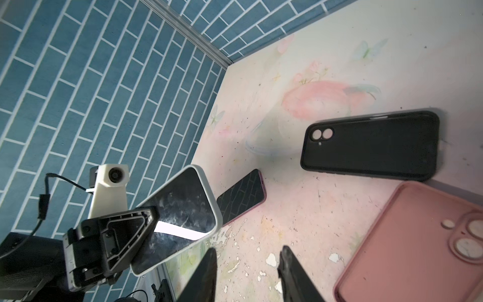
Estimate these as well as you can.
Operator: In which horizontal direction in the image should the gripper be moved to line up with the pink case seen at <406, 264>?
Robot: right
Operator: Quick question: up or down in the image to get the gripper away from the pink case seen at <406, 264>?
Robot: up
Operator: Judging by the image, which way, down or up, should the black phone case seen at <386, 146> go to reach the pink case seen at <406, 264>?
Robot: down
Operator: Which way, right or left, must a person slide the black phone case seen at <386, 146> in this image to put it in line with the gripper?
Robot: left
